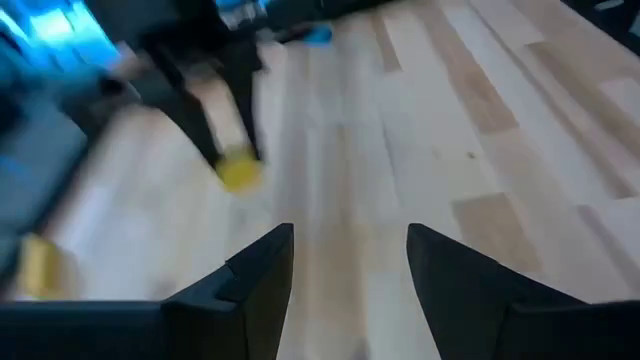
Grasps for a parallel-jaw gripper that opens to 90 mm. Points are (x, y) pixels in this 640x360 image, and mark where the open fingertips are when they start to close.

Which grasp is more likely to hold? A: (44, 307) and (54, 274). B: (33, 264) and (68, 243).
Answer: B

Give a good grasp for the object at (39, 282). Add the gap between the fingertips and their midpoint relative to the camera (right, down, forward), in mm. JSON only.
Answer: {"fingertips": [[48, 301], [59, 238]], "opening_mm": 89, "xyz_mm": [-303, 95, 361]}

